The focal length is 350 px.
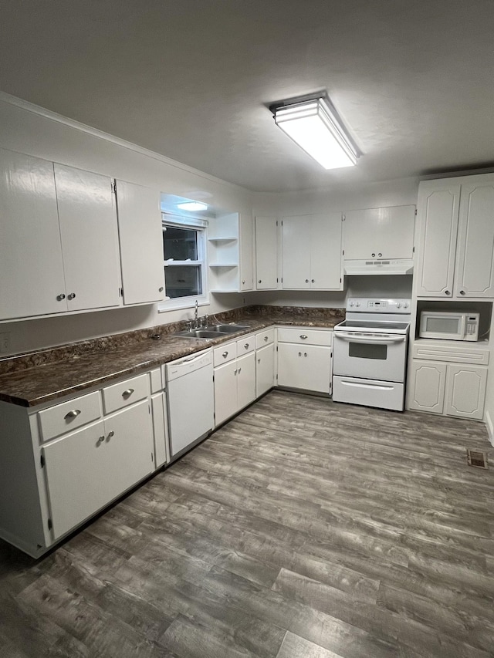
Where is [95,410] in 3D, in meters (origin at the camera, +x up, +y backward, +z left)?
(-0.47, -2.04, 0.87)

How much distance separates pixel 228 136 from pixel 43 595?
9.35ft

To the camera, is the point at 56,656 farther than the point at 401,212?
No

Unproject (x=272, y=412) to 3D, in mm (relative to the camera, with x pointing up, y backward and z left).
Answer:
(-896, -3811, -270)

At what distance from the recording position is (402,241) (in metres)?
3.84

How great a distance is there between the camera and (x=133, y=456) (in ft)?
7.70

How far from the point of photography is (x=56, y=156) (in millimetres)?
2182

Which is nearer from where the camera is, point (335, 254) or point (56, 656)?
point (56, 656)

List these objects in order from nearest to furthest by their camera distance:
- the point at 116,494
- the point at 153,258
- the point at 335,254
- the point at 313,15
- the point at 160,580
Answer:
the point at 313,15 < the point at 160,580 < the point at 116,494 < the point at 153,258 < the point at 335,254

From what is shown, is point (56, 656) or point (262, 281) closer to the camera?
point (56, 656)

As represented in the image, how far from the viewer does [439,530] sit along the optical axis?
2.07 metres

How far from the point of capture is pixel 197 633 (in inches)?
59.0

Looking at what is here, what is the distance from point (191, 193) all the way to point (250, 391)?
2.10 meters

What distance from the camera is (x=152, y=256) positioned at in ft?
9.16

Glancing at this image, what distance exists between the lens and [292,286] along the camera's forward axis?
14.5 ft

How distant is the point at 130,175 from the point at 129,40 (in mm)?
1316

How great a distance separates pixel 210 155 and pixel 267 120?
2.70 feet

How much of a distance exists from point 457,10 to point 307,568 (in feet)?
8.13

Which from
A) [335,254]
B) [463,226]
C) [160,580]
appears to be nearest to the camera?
[160,580]

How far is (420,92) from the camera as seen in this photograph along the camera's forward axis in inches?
74.1

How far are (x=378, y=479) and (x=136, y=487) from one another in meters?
1.74

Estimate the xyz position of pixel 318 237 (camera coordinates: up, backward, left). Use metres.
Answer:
(1.10, -4.24, -0.85)

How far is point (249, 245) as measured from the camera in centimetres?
428
